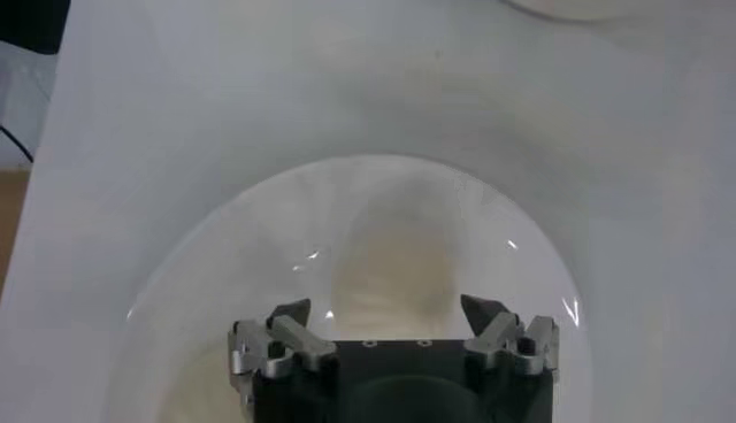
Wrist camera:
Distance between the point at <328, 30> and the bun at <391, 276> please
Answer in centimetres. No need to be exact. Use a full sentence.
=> The distance separating the point at <328, 30> and the bun at <391, 276> is roughly 16 centimeters.
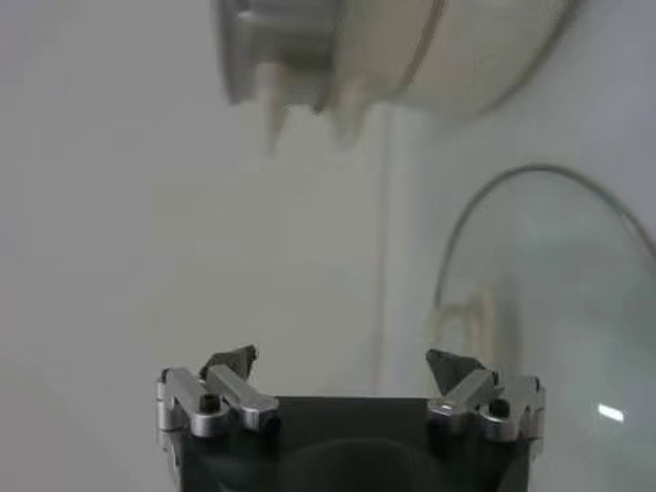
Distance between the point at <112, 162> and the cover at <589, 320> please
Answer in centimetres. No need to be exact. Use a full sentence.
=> The distance separating the point at <112, 162> and the cover at <589, 320> is roughly 62 centimeters.
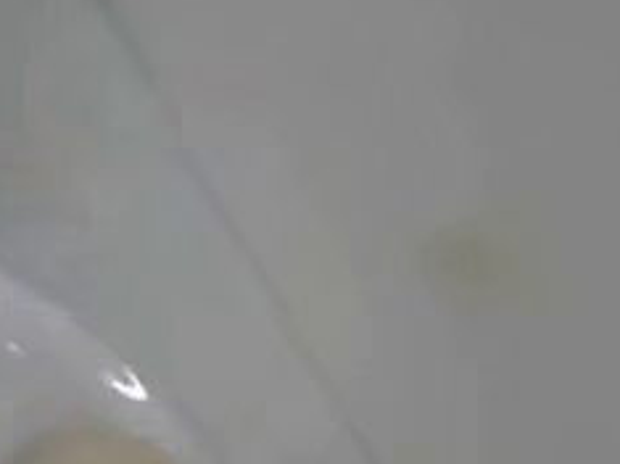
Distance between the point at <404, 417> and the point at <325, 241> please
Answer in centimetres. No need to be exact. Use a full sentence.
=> The distance separating the point at <404, 417> and the point at <325, 241> is roughly 14 centimeters.
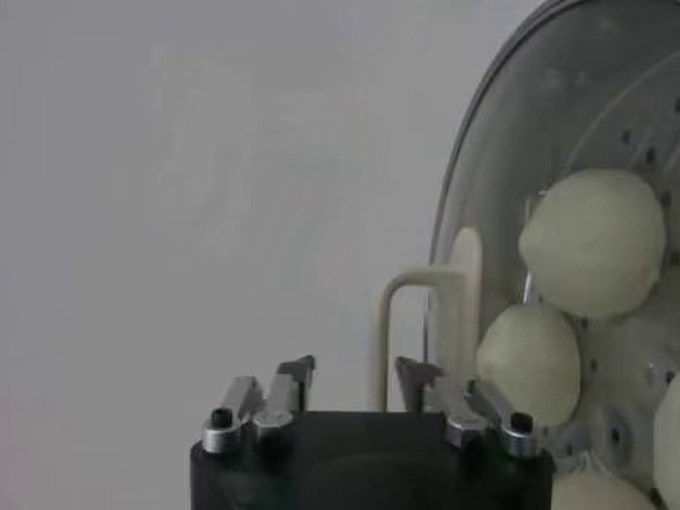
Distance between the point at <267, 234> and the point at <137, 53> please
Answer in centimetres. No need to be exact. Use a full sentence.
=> The distance separating the point at <267, 234> and the point at <137, 53> is roughly 24 centimeters.
